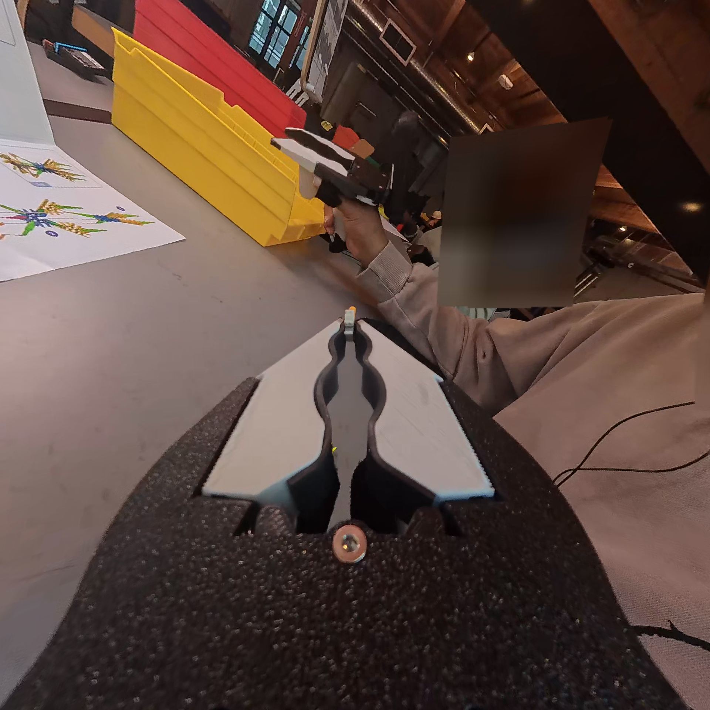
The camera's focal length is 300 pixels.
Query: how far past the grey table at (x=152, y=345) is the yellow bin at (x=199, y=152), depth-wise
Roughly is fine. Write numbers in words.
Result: Eighteen centimetres.
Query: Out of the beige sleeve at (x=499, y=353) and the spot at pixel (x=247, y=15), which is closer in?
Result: The beige sleeve at (x=499, y=353).
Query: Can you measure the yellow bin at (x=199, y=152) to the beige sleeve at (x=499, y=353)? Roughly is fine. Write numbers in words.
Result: Forty-nine centimetres.
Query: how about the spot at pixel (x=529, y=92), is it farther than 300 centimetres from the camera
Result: Yes.
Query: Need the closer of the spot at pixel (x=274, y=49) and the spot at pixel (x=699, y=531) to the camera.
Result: The spot at pixel (x=699, y=531).
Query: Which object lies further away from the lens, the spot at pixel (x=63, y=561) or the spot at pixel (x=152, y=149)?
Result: The spot at pixel (x=152, y=149).
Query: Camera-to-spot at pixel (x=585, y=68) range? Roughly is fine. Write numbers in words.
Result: Two hundred ninety centimetres.
